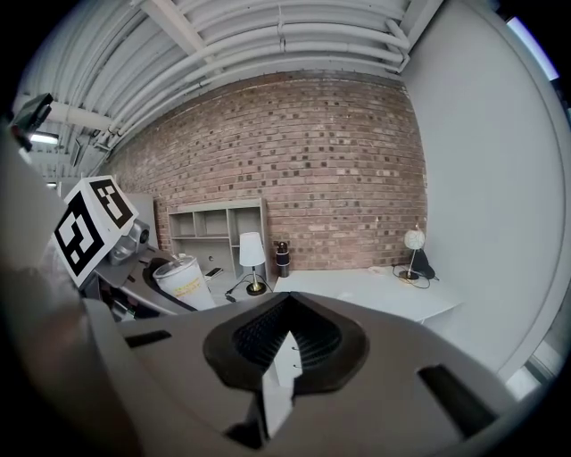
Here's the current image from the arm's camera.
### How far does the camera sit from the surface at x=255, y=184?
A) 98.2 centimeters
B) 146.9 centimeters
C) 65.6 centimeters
A

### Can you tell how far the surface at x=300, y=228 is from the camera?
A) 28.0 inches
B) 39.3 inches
B

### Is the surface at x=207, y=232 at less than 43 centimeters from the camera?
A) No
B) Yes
A

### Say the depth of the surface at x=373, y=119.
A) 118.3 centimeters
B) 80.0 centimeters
B

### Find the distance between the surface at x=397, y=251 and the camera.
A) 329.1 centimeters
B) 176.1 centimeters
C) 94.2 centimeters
C

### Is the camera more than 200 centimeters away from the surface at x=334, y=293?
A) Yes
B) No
B

